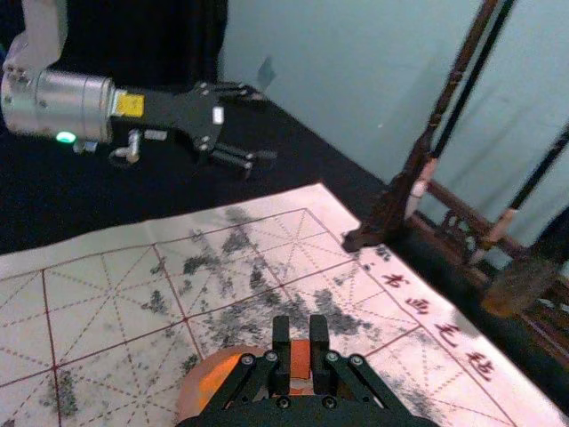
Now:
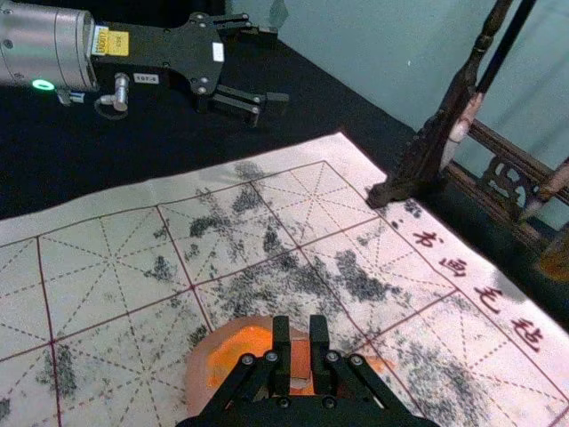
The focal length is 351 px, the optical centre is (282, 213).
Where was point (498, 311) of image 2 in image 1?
[455, 345]
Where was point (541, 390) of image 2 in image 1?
[491, 414]
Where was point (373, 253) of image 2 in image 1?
[348, 292]
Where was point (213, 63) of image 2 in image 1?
[214, 124]
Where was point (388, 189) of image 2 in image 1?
[361, 236]
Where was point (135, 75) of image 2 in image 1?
[146, 132]
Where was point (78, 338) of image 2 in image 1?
[79, 364]
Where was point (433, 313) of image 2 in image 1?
[399, 346]
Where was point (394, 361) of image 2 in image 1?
hidden
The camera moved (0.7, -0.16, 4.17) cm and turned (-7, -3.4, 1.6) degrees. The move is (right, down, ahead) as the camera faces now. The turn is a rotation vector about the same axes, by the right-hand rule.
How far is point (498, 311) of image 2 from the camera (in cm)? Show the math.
Match in image 1: (455, 345)
Lens distortion: small
Without the rotation = (455, 345) rotated by (7, 3.4, -1.6) degrees = (478, 296)
Parallax in x = 478 - 498 = -20 px
Pixels from centre = 478 - 282 = 196 px
Depth = (focal length × move right - pixels from centre × move ahead) / parallax = (351 × 0.7 - 196 × 4.17) / (-20) = (245.7 - 817.32) / (-20) = -571.62 / (-20) = 28.6 cm
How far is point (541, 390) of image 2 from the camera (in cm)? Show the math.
Match in image 1: (491, 414)
Lens distortion: small
Without the rotation = (491, 414) rotated by (7, 3.4, -1.6) degrees = (512, 361)
Parallax in x = 512 - 541 = -29 px
Pixels from centre = 512 - 282 = 230 px
Depth = (focal length × move right - pixels from centre × move ahead) / parallax = (351 × 0.7 - 230 × 4.17) / (-29) = (245.7 - 959.1) / (-29) = -713.4 / (-29) = 24.6 cm
